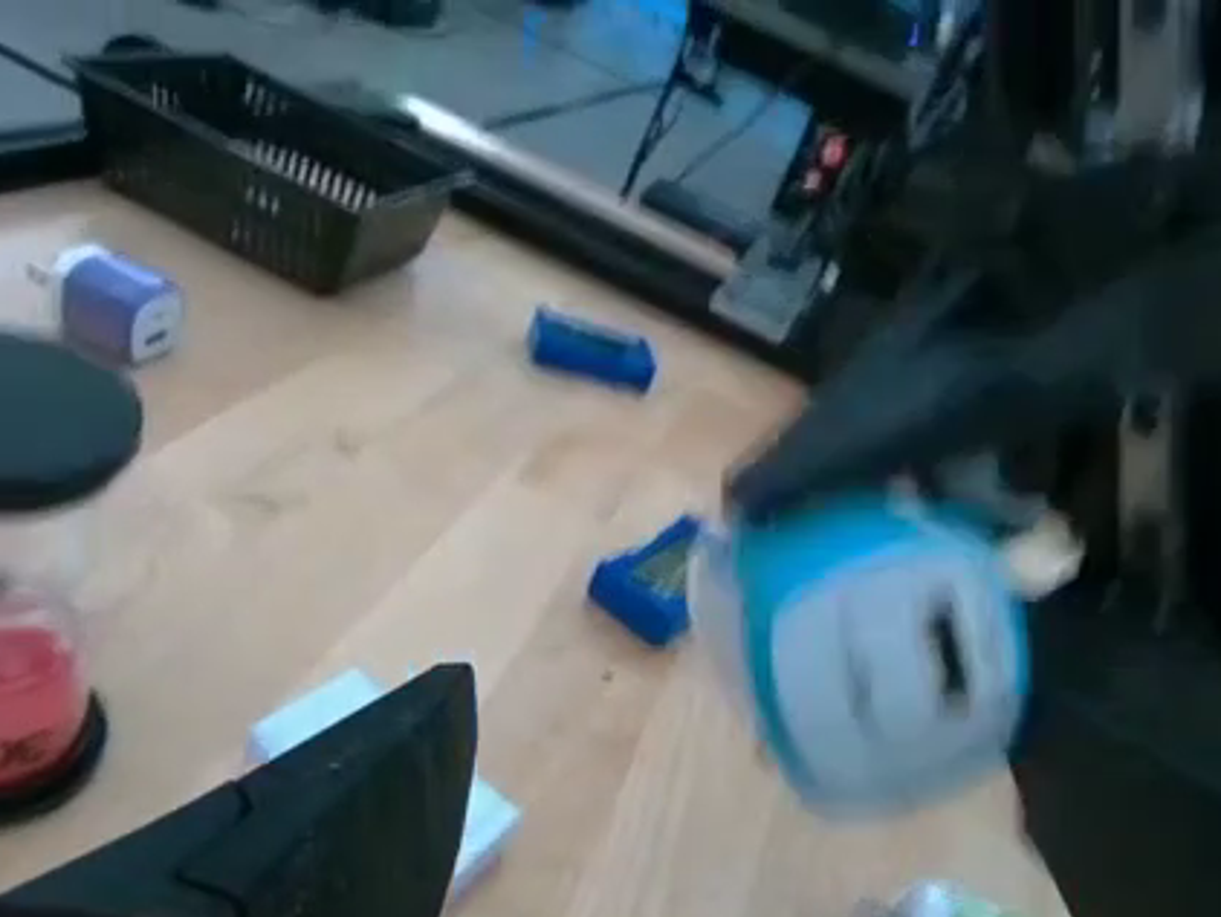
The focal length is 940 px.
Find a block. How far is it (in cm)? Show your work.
Location: (886, 652)
Edges: (735, 689), (1023, 610)
Size in the image = sqrt((1023 - 735)^2 + (689 - 610)^2) = 299 px
Real size ≈ 3.2 cm
Depth = focal length * real size / size in the image = 940 * 3.2 / 299 = 10.1 cm
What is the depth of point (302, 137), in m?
0.500
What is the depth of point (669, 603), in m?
0.326
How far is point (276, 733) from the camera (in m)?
0.225
